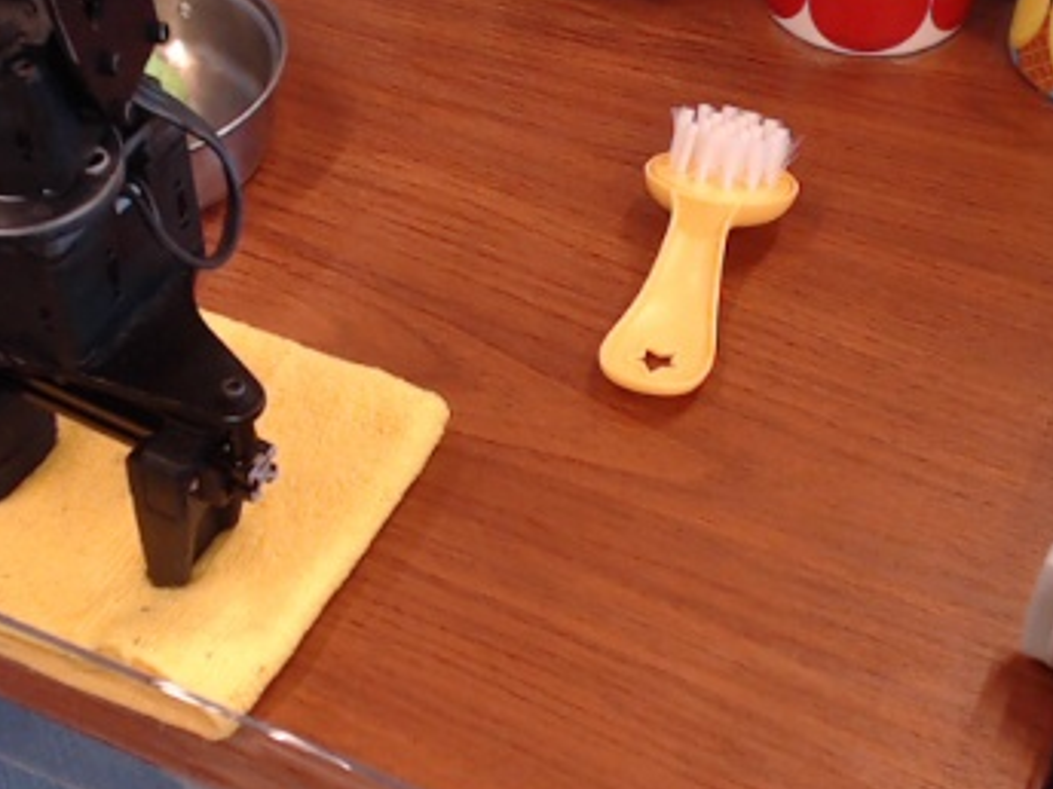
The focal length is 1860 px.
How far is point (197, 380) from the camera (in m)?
0.389
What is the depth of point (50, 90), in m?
0.350
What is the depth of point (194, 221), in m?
0.412
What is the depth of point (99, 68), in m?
0.352
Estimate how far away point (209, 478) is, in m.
0.405
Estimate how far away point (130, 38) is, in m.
0.365
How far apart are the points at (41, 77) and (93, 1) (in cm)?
1.8
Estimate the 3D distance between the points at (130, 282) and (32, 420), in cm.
7.2
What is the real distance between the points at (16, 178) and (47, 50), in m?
0.029
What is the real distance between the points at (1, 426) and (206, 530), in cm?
5.7
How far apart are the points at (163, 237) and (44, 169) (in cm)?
4.8
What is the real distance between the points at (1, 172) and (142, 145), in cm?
3.4
